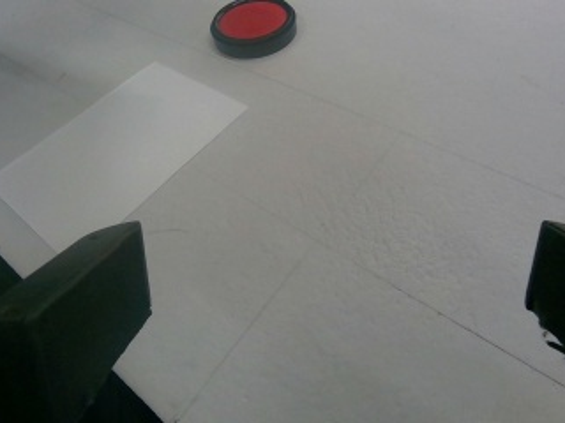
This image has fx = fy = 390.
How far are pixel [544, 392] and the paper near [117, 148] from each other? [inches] 10.7
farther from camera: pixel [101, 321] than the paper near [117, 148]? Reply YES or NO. NO
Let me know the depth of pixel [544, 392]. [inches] 5.9
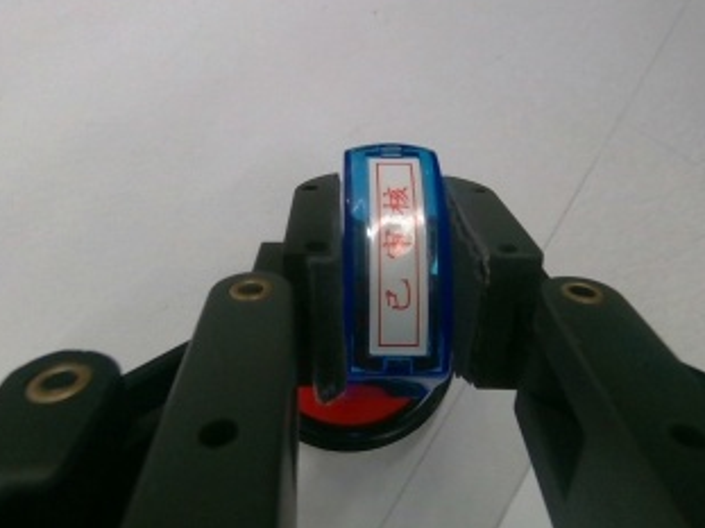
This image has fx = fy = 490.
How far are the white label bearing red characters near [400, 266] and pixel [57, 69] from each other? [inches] 6.9
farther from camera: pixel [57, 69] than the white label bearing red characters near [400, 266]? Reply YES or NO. YES
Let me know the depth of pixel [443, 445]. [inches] 6.0
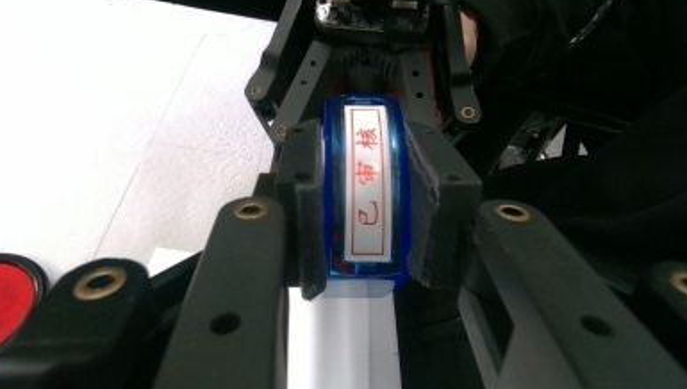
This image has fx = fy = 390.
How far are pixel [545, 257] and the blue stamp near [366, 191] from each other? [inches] 1.8
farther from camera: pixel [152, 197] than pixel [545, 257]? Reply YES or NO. YES
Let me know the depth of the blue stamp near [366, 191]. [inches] 3.9
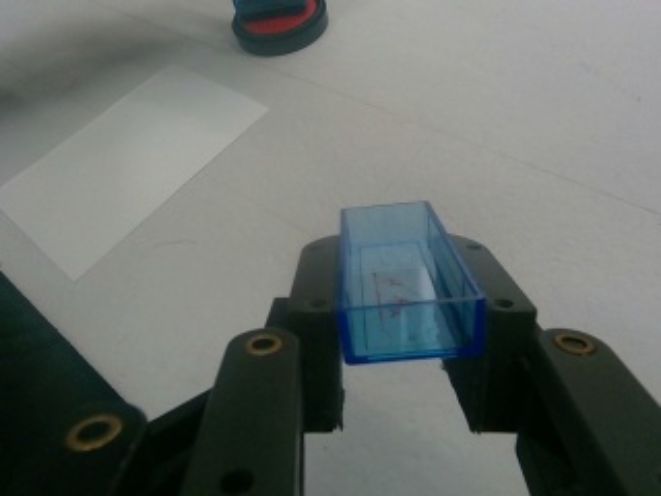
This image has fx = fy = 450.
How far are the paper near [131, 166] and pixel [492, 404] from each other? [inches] 10.2
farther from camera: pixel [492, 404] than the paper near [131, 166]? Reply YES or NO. NO
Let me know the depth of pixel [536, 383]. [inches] 2.7
